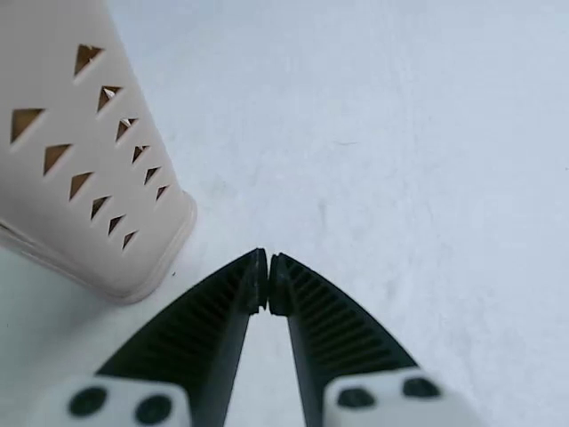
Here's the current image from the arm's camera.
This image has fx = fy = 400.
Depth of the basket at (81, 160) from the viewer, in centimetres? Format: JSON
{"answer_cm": 13.0}
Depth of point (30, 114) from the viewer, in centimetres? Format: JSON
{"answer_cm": 10.6}
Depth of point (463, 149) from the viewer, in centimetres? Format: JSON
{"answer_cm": 26.4}
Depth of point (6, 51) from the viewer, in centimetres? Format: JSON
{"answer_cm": 9.3}
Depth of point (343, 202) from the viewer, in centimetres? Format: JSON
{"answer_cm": 24.5}
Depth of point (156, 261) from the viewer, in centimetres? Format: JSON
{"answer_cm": 20.5}
